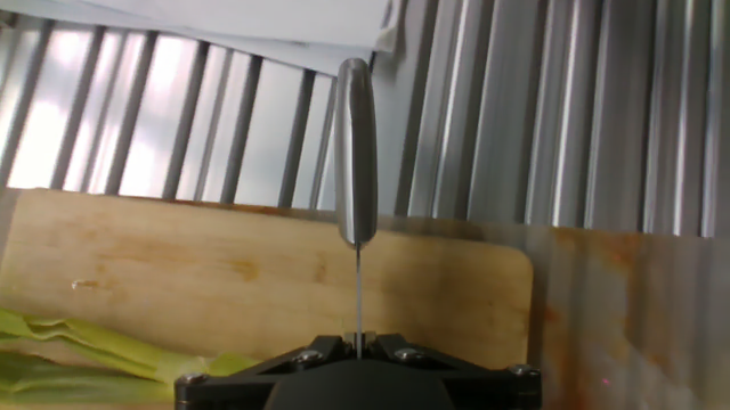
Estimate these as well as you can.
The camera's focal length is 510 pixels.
Given 14cm, is pixel (481,248) nearer the camera than that? No.
What's the range from the camera to pixel (582,179), in centimetres? Roughly is fine. 36cm.
i need the depth for pixel (105,237)
(Unit: centimetres) Roughly is fine. 33cm.
